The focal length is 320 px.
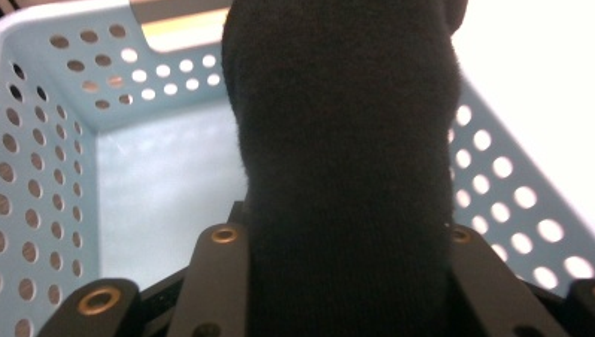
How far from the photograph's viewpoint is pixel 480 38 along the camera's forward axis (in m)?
0.301

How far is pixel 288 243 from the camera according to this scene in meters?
0.063

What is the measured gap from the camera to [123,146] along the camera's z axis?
8.52 inches

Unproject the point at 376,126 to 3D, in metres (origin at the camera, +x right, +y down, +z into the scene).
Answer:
(0.014, -0.008, 0.059)

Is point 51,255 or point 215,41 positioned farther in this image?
point 215,41

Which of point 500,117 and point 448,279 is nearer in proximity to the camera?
point 448,279

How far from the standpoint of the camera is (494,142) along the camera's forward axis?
0.469 ft

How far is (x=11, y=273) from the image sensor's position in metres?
0.118

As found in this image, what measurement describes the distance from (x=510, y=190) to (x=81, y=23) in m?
0.224

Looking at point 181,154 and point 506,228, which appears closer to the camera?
point 506,228

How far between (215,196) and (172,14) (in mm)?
109

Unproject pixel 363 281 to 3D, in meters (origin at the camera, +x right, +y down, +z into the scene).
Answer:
(0.012, 0.021, 0.061)

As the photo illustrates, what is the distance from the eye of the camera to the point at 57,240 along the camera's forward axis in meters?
0.148

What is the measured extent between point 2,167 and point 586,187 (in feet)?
1.098

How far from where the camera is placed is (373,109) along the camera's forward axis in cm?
5.8

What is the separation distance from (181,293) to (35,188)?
0.128m

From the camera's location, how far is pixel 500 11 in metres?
0.324

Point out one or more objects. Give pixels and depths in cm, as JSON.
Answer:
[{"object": "basket floor", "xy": [161, 185], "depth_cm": 20.5}, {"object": "cloth", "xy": [339, 118], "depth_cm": 5.9}]
